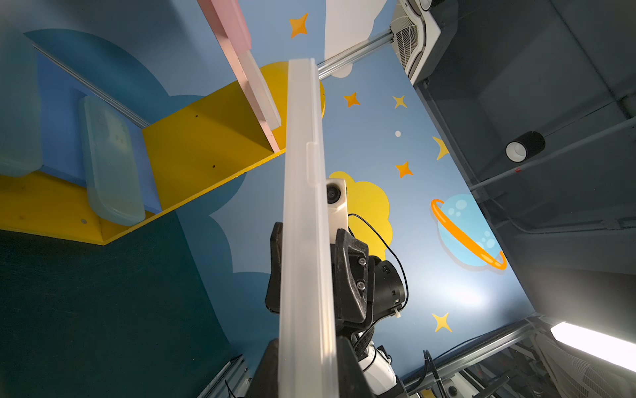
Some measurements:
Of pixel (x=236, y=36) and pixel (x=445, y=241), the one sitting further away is pixel (x=445, y=241).
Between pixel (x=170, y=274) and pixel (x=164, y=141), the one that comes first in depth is pixel (x=164, y=141).
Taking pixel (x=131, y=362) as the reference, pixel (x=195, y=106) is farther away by 7.9 centimetres.
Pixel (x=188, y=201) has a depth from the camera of 45.1 centimetres.
